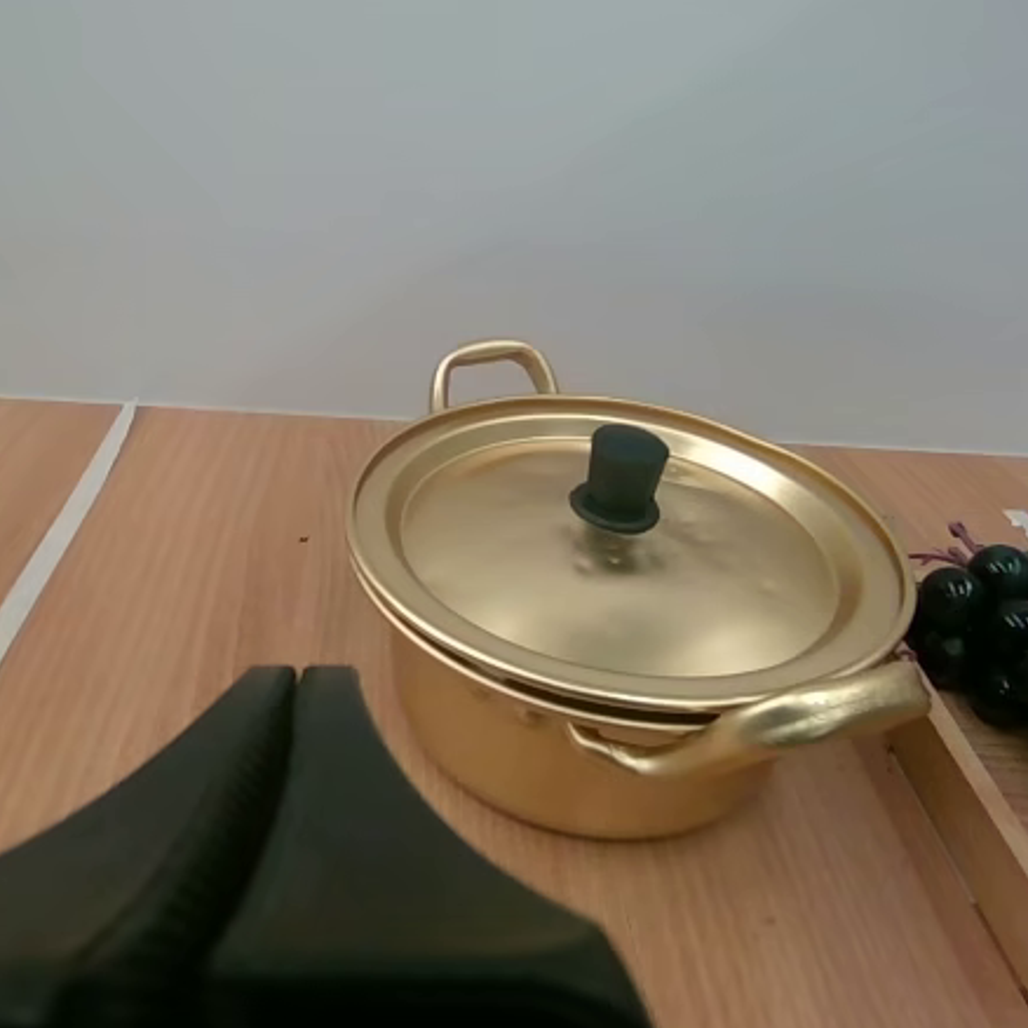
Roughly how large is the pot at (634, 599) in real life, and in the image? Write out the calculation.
True span ~ 15.6 cm
Opposite edges: (351, 511), (883, 728)
Span in pixels = sqrt((883 - 351)**2 + (728 - 511)**2) = 575 px
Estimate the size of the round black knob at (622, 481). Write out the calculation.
True span ~ 3.2 cm
Opposite edges: (607, 530), (640, 429)
Span in pixels = sqrt((640 - 607)**2 + (530 - 429)**2) = 106 px
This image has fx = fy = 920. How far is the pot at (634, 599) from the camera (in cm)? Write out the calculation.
Distance from the camera = focal length * true span / span in pixels = 920 * 15.6 / 575 = 25.0 cm
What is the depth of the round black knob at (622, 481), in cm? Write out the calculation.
Distance from the camera = focal length * true span / span in pixels = 920 * 3.2 / 106 = 27.8 cm
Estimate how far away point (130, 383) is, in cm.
49.2
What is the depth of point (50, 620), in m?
0.34
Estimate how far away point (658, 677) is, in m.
0.23
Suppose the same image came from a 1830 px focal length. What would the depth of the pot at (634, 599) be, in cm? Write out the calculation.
Distance from the camera = focal length * true span / span in pixels = 1830 * 15.6 / 575 = 49.6 cm
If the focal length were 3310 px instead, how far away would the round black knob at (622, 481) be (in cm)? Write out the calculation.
Distance from the camera = focal length * true span / span in pixels = 3310 * 3.2 / 106 = 99.9 cm
